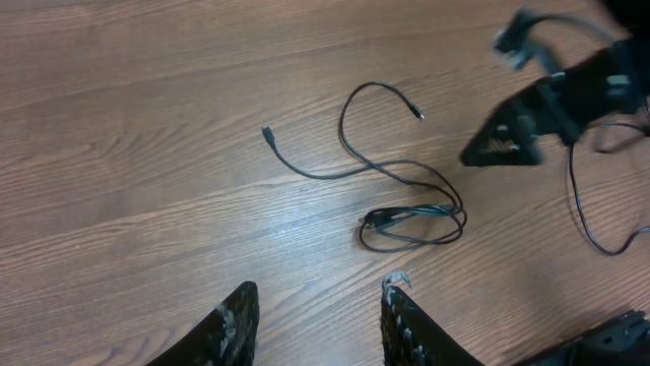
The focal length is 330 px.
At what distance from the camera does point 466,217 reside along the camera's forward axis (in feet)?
1.756

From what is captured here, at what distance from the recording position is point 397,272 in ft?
1.609

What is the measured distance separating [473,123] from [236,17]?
0.466m

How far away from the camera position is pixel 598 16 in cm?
74.0

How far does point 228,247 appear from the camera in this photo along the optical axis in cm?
46.3

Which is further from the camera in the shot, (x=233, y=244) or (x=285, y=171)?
(x=285, y=171)

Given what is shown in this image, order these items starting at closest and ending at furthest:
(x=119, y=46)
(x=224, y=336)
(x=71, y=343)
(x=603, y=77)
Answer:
(x=224, y=336)
(x=603, y=77)
(x=71, y=343)
(x=119, y=46)

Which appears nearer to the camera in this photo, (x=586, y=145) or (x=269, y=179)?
(x=269, y=179)

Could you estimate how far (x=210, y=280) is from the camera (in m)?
0.446

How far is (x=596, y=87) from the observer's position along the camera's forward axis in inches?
11.35

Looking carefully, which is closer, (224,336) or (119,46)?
(224,336)

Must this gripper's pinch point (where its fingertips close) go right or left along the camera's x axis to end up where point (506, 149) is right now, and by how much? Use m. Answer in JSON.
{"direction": "right", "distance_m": 0.179}

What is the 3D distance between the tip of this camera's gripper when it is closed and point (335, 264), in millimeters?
394

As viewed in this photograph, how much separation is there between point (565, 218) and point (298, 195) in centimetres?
46.2

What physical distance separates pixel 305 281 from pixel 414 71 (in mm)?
420

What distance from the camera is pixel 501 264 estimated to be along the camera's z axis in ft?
1.707

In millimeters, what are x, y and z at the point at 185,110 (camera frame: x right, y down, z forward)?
(-221, -115, 515)

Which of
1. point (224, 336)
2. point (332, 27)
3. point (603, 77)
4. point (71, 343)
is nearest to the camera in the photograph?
point (224, 336)

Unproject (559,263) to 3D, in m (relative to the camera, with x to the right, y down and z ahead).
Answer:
(0.383, 0.132, 0.537)

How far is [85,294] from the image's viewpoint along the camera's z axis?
0.418 m

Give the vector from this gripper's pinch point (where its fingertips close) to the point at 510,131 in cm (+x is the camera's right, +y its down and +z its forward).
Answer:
(17.6, -8.3, 21.6)

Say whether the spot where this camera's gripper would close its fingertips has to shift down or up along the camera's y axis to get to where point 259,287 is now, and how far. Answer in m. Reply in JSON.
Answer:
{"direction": "down", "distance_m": 0.109}

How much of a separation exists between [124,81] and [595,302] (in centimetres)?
83.0

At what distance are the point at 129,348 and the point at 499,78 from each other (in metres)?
0.746

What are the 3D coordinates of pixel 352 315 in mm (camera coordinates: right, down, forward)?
(38, 185, 462)

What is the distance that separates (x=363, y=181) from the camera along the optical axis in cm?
52.6

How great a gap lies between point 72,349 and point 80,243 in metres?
0.129
